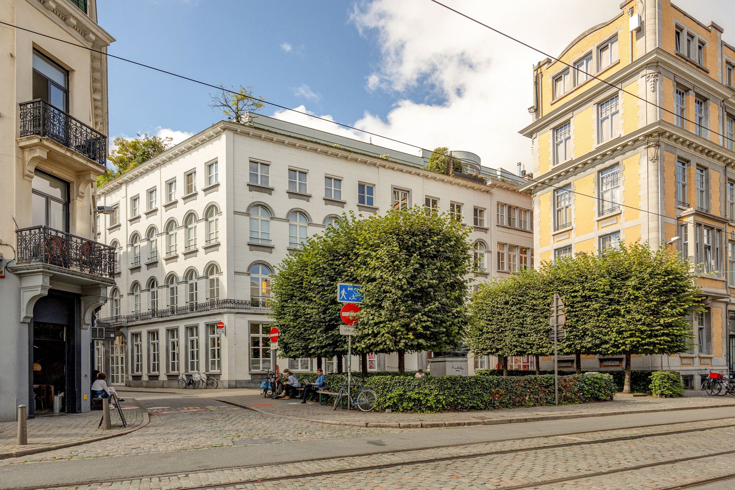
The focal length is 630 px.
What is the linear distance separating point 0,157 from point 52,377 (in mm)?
6647

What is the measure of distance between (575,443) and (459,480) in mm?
4282

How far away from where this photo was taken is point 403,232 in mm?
20438

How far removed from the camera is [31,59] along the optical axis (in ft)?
58.7

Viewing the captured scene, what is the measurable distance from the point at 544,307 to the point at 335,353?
1132 cm

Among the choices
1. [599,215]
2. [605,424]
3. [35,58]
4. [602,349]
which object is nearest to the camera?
[605,424]

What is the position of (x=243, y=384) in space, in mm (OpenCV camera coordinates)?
(-6889, 7738, 35062)

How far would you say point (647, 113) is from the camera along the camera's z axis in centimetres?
3088

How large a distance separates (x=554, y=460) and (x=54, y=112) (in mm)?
16237

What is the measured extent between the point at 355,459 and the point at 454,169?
41.7 meters

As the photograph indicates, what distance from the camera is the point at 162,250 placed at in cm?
4150

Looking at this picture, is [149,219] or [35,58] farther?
[149,219]

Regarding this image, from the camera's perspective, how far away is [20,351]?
1691 cm

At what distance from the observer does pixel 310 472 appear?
8984mm

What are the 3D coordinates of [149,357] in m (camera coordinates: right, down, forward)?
(-14.41, 7.43, 41.84)

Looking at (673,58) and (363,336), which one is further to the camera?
(673,58)

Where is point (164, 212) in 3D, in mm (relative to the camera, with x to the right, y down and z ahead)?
(-13400, -2142, 41719)

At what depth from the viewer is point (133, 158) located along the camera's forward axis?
50938 mm

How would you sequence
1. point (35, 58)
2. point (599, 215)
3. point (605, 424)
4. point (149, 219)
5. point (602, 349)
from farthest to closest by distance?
point (149, 219)
point (599, 215)
point (602, 349)
point (35, 58)
point (605, 424)

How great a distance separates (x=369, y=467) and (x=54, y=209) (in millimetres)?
14433

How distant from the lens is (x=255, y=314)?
119ft

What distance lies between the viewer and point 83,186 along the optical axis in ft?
65.6

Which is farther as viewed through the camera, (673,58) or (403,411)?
(673,58)
